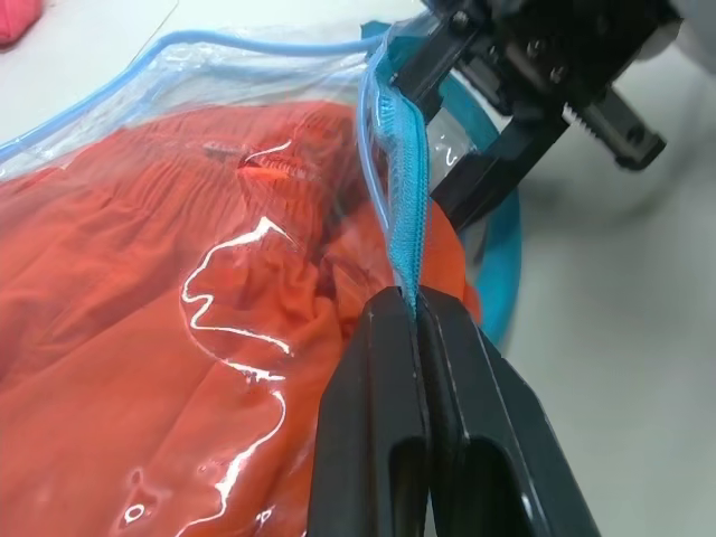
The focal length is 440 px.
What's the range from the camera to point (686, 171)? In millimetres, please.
196 mm, roughly.
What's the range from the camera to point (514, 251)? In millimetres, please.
173 mm, roughly.
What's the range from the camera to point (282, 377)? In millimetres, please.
101 mm, roughly.
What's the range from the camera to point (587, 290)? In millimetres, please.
166 mm, roughly.
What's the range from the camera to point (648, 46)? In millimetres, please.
140 mm, roughly.
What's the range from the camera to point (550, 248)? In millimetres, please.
176 mm, roughly.
